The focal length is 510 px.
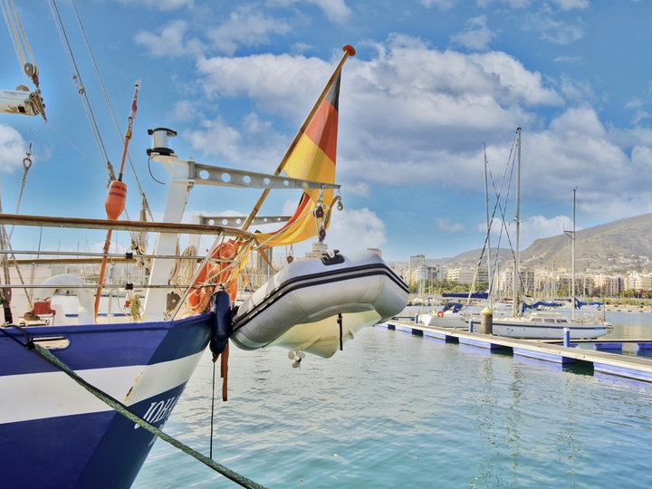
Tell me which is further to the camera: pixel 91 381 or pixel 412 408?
pixel 412 408

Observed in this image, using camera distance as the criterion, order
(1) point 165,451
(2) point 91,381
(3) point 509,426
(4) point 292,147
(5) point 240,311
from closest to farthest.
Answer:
(2) point 91,381 → (5) point 240,311 → (4) point 292,147 → (1) point 165,451 → (3) point 509,426

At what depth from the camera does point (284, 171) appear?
739 cm

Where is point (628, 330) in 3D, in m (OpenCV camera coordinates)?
(29.96, 8.56, 47.99)

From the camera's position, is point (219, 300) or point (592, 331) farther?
point (592, 331)

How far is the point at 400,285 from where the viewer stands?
5.53 m

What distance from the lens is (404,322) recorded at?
42.3 m

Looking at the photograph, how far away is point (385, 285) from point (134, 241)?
3.66 m

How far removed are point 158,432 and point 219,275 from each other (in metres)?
2.03

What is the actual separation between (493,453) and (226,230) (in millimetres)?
6564

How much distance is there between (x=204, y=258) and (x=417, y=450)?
576 cm

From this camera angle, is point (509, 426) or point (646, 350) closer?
point (509, 426)

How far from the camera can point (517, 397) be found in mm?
14084

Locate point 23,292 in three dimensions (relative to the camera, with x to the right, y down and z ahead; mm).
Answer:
(-4373, 692, 7681)

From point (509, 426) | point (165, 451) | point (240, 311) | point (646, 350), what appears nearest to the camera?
point (240, 311)

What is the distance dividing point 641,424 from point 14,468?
1204cm

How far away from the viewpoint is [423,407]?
1241cm

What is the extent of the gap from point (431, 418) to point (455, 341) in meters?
19.5

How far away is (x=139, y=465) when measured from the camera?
550 centimetres

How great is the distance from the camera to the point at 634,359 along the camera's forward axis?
17.8 metres

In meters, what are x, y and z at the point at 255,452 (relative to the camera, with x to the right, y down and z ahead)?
(-1.18, 3.53, 8.70)

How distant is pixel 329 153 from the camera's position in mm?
7425

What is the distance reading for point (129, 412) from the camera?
441 centimetres
